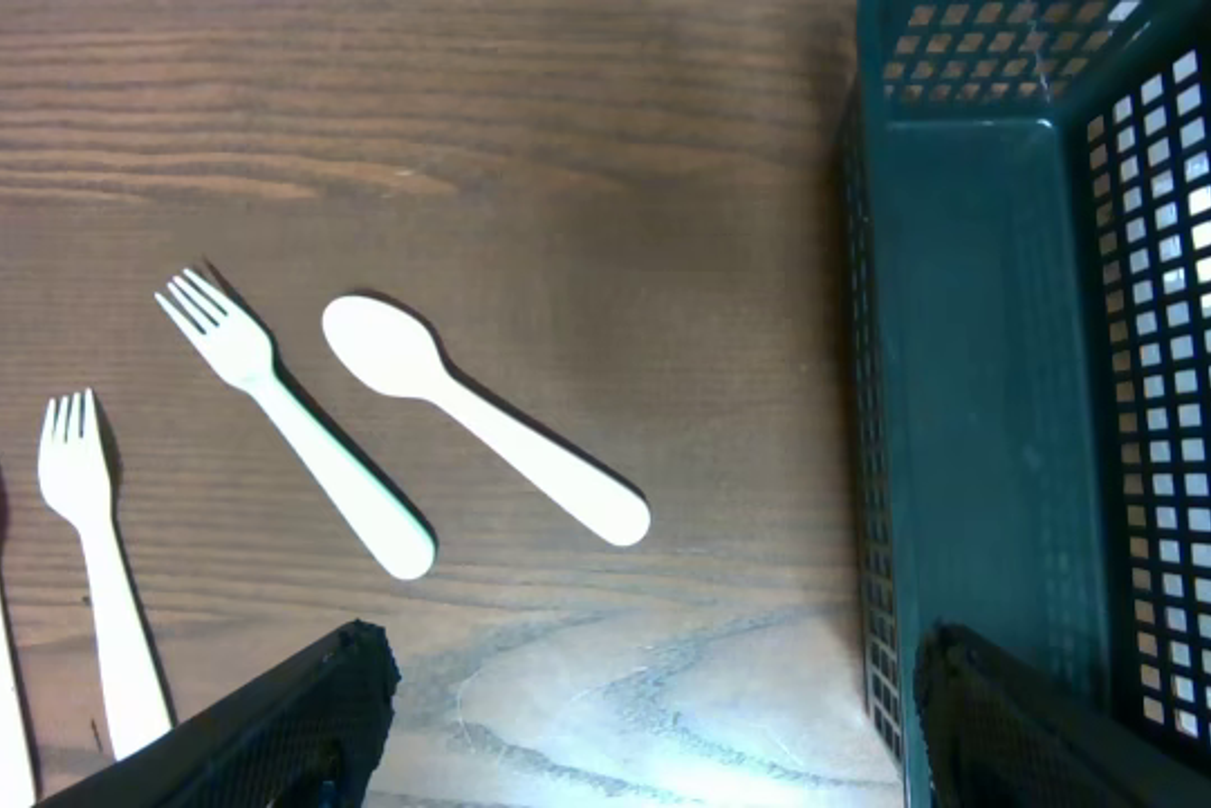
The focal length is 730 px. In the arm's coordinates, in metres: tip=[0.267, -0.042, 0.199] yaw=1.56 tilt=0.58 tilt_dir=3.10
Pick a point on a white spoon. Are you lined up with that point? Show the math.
White spoon: at (380, 337)
Spot straight below the gripper: (633, 550)
Error right in the image ≈ -0.109 m
Error up in the image ≈ 0.089 m
Image right, in the arm's axes = (cos(yaw), sin(yaw)) = (cos(1.56), sin(1.56)) = (0.011, 1.000)
Image up, in the arm's axes = (-sin(yaw), cos(yaw)) = (-1.000, 0.011)
Move = error right * image right + error up * image up = -0.109 * (0.011, 1.000) + 0.089 * (-1.000, 0.011) = (-0.090, -0.108) m
Target = tip + move = (0.267, -0.042) + (-0.090, -0.108) = (0.177, -0.150) m
Length of the move = sqrt((-0.090)^2 + (-0.108)^2) = 0.141 m
Lined up (within 0.02 m)? 0.141 >= 0.02, so no
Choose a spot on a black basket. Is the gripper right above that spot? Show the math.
Black basket: at (1086, 494)
Spot straight below the gripper: (633, 550)
Error right in the image ≈ 0.189 m
Error up in the image ≈ 0.024 m
Image right, in the arm's axes = (cos(yaw), sin(yaw)) = (cos(1.56), sin(1.56)) = (0.011, 1.000)
Image up, in the arm's axes = (-sin(yaw), cos(yaw)) = (-1.000, 0.011)
Move = error right * image right + error up * image up = 0.189 * (0.011, 1.000) + 0.024 * (-1.000, 0.011) = (-0.022, 0.189) m
Target = tip + move = (0.267, -0.042) + (-0.022, 0.189) = (0.245, 0.147) m
Length of the move = sqrt((-0.022)^2 + 0.189^2) = 0.190 m
Lined up (within 0.02 m)? 0.190 >= 0.02, so no
